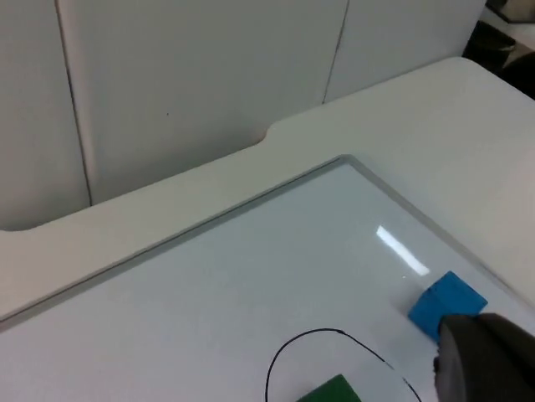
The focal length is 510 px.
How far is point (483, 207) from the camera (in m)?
0.719
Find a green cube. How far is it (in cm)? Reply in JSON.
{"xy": [337, 389], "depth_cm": 44.1}
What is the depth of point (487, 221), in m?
0.700
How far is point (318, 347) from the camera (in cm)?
52.4
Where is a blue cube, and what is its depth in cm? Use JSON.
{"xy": [450, 296], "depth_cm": 52.5}
